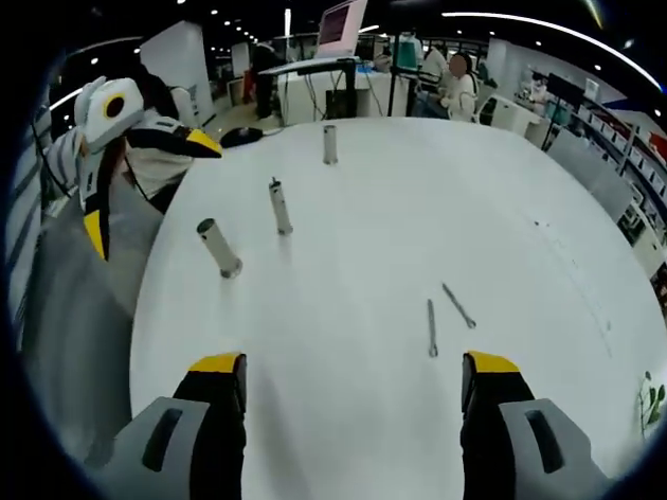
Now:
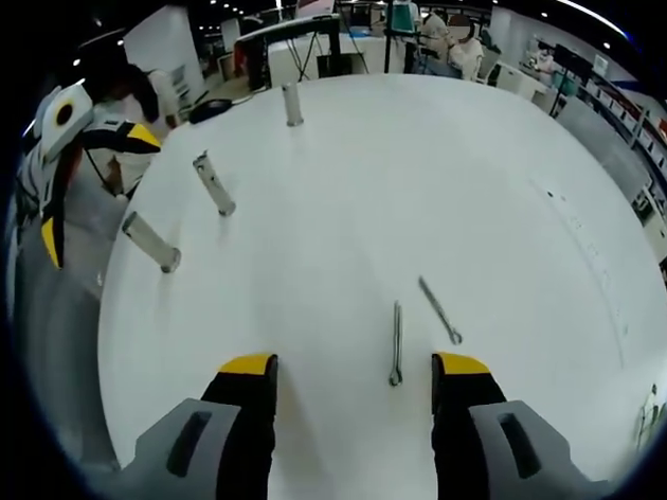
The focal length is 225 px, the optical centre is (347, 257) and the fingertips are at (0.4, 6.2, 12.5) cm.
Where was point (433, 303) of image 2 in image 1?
[453, 300]
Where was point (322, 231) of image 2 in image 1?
[368, 251]
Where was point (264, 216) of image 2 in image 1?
[319, 238]
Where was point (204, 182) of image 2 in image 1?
[274, 204]
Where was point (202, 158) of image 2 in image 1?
[278, 184]
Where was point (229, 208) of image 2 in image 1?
[287, 228]
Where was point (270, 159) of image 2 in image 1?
[315, 191]
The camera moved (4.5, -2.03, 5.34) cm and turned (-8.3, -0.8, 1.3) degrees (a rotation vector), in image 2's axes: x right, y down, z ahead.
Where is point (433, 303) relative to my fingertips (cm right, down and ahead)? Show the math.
In image 1: (453, 300)
Lens distortion: small
Without the rotation = (453, 300) rotated by (8.3, 0.8, -1.3) degrees = (456, 265)
Disparity in y = 265 - 303 = -38 px
Pixels from centre = 265 - 257 = 8 px
Depth = (focal length * move down - pixels from centre * move ahead) / disparity = (225 * (-2.03) - 8 * 5.34) / (-38) = (-456.75 - 42.72) / (-38) = -499.47 / (-38) = 13.1 cm
Right of the camera ≈ 5.4 cm
Down from the camera ≈ 2.9 cm
Offset = (right, down, depth) - fingertips = (5.4, 2.9, 13.1) - (0.4, 6.2, 12.5) = (5.0, -3.3, 0.6) cm
Between the fingers? no
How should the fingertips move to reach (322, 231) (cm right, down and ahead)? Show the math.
In image 1: (368, 251)
Lens distortion: small
Without the rotation = (368, 251) rotated by (8.3, 0.8, -1.3) degrees = (371, 217)
Disparity in x = 371 - 322 = 49 px
Pixels from centre = 371 - 347 = 24 px
Depth = (focal length * move right - pixels from centre * move ahead) / disparity = (225 * 4.5 - 24 * 5.34) / 49 = (1012.5 - 128.16) / 49 = 884.34 / 49 = 18.0 cm
Right of the camera = (x - centre x) * depth / focal length = (322 - 347) * 18.0 / 225 = -2.0 cm
Down from the camera = (y - centre y) * depth / focal length = (231 - 257) * 18.0 / 225 = -2.1 cm
Offset = (right, down, depth) - fingertips = (-2.0, -2.1, 18.0) - (0.4, 6.2, 12.5) = (-2.4, -8.3, 5.5) cm
Between the fingers? no
